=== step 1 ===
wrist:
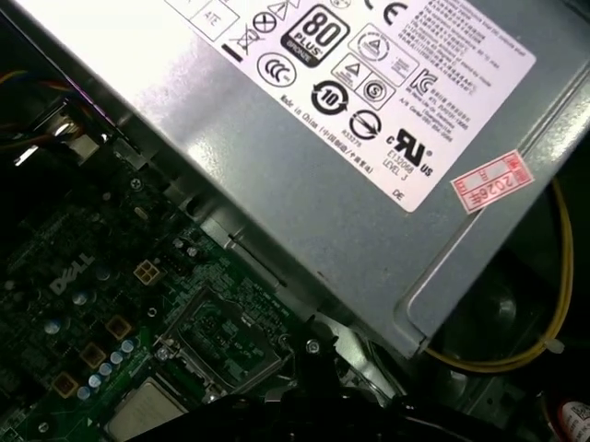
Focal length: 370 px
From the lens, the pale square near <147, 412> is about 7 inches away.
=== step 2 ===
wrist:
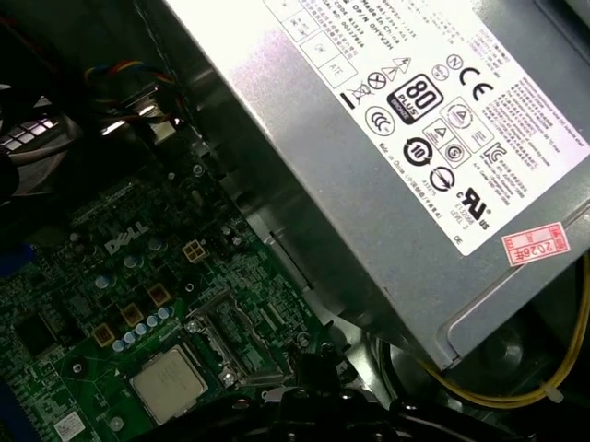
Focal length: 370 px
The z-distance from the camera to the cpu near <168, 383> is 8 inches.
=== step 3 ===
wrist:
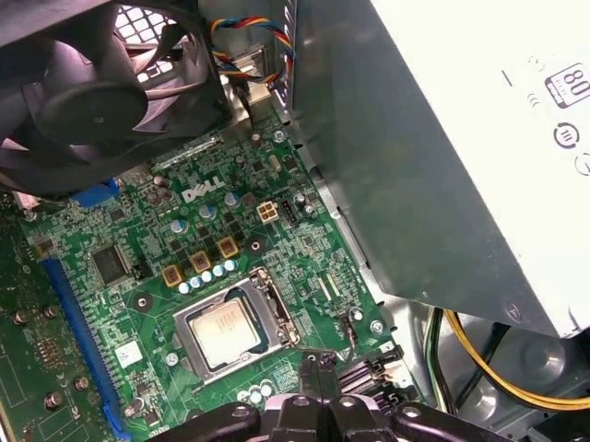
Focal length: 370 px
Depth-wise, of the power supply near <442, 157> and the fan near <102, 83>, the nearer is the power supply.
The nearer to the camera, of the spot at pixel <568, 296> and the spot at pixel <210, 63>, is the spot at pixel <568, 296>.
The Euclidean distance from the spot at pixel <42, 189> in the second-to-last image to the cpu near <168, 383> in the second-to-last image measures 5 inches.
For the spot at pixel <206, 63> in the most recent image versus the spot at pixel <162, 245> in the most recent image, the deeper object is the spot at pixel <162, 245> in the most recent image.
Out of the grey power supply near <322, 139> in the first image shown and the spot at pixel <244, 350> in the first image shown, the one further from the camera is the spot at pixel <244, 350> in the first image shown.
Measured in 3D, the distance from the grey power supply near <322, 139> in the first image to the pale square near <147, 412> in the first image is 7 inches.
